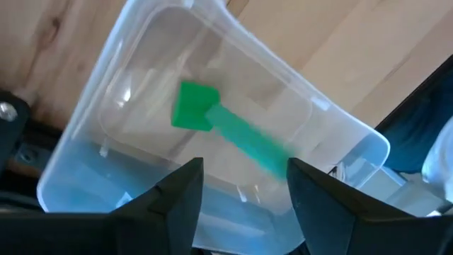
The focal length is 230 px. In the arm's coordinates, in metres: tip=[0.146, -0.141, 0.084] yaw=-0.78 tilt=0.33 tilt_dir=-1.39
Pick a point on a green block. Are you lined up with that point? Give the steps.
Green block: pixel (199, 96)
Spot straight below the gripper: (211, 99)
Offset right in the picture ≈ -0.010 m
Offset up in the picture ≈ 0.003 m
Picture right, in the arm's axes = (cos(yaw), sin(yaw)) = (cos(-0.78), sin(-0.78)) = (0.711, -0.703)
Picture up, in the arm's axes = (-sin(yaw), cos(yaw)) = (0.703, 0.711)
Move = offset right × picture right + offset up × picture up = -0.010 × (0.711, -0.703) + 0.003 × (0.703, 0.711) = (-0.005, 0.009) m
Goal = tip + move = (0.146, -0.141) + (-0.005, 0.009) = (0.141, -0.132) m
Distance to move = √((-0.005)² + 0.009²) = 0.010 m
Lined up (within 0.02 m)? 0.010 < 0.02, so yes
